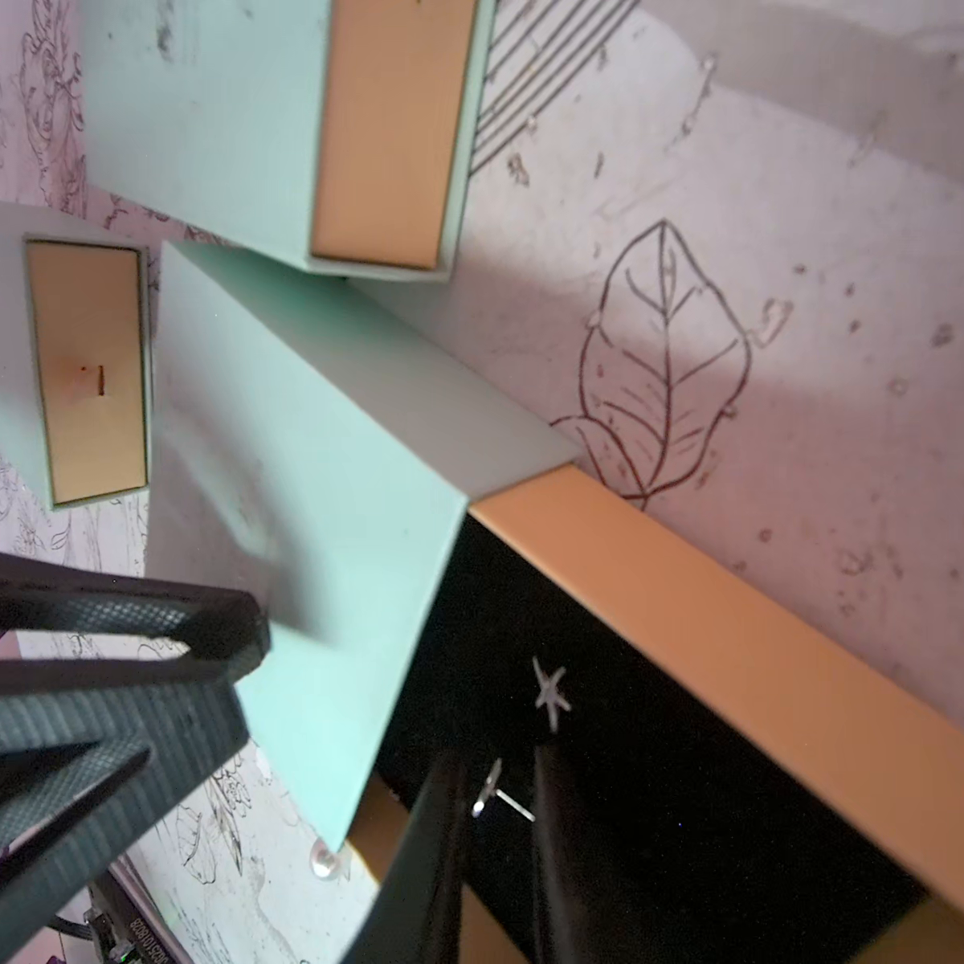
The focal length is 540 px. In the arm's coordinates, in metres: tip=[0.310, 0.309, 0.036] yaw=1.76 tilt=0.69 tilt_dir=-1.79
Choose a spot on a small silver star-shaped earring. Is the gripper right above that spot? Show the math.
Small silver star-shaped earring: pixel (549, 697)
Where the gripper would land: (519, 762)
Offset right in the image ≈ 0.006 m
Offset up in the image ≈ 0.015 m
Image right, in the arm's axes = (cos(yaw), sin(yaw)) = (cos(1.76), sin(1.76)) = (-0.188, 0.982)
Image up, in the arm's axes = (-sin(yaw), cos(yaw)) = (-0.982, -0.188)
Move = offset right · image right + offset up · image up = 0.006 · (-0.188, 0.982) + 0.015 · (-0.982, -0.188) = (-0.016, 0.003) m
New position = tip + move = (0.310, 0.309) + (-0.016, 0.003) = (0.294, 0.312) m
Length of the move = √((-0.016)² + 0.003²) = 0.016 m
Lined up (within 0.02 m)? 0.016 < 0.02, so yes
